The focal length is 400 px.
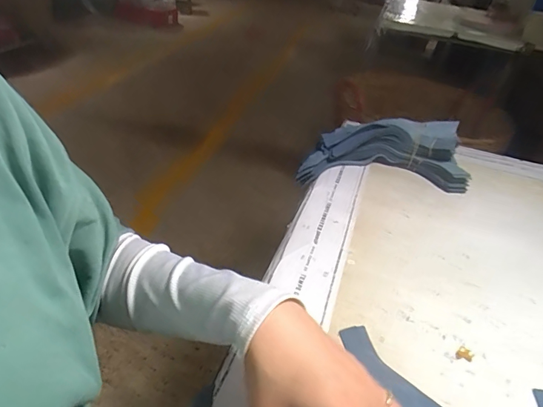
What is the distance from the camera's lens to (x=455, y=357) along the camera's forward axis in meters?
0.35

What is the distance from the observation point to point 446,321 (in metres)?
0.38

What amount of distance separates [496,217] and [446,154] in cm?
10.9

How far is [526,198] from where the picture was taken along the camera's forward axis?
0.59 m

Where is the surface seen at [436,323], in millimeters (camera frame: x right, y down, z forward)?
(156, 113, 376)

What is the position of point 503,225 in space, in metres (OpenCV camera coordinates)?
(0.312, 0.030, 0.533)

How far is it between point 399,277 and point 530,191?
32.5cm

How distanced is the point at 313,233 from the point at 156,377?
38.36 inches

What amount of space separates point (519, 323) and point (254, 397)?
29.5cm

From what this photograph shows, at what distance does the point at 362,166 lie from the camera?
0.60 m

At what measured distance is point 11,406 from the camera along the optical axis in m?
0.16

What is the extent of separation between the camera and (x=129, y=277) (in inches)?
13.01

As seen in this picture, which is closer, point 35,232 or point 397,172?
point 35,232

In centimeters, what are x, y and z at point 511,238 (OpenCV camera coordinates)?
(30.8, 4.5, 50.9)

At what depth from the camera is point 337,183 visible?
22.00 inches

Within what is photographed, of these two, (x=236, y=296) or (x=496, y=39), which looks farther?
(x=496, y=39)

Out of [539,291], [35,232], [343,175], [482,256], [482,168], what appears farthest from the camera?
[482,168]

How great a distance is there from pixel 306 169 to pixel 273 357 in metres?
0.38

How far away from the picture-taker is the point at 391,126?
1.885ft

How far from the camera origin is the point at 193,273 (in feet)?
1.00

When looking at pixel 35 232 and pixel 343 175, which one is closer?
pixel 35 232

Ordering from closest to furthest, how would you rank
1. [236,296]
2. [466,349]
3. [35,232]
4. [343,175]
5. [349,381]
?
[35,232] → [349,381] → [236,296] → [466,349] → [343,175]

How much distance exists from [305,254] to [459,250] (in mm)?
188
